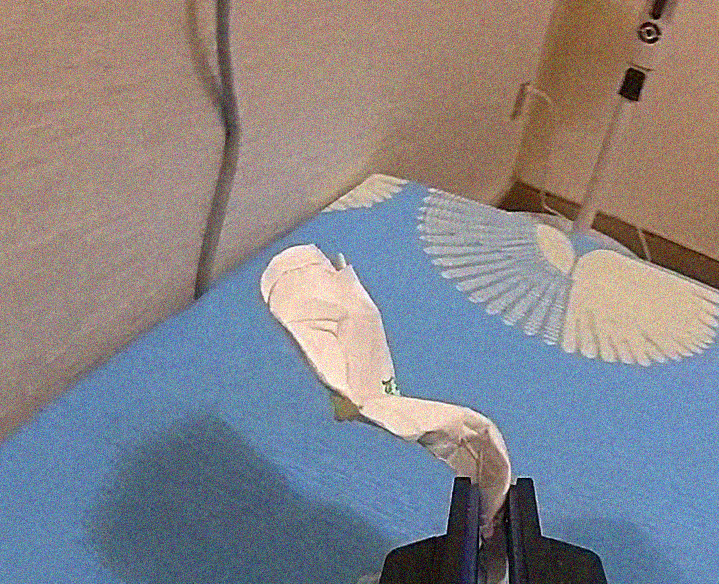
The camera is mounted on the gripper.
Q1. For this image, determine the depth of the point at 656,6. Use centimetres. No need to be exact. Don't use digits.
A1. One hundred four centimetres.

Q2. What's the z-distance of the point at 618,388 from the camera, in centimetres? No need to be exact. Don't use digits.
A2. Thirty-five centimetres.

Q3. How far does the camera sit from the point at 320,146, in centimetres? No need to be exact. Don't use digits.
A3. Forty-five centimetres.

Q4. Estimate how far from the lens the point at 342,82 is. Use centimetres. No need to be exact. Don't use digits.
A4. Forty-four centimetres.

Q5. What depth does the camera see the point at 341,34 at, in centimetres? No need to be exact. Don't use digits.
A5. Forty centimetres.

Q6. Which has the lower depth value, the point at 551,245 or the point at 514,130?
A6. The point at 551,245.

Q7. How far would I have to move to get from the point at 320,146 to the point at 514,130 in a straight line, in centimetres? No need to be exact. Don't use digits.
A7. Ninety-six centimetres.

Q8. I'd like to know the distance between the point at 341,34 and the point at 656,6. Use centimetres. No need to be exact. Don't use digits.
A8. Ninety-six centimetres.

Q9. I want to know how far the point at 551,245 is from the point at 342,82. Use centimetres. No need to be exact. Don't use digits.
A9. Twenty-one centimetres.

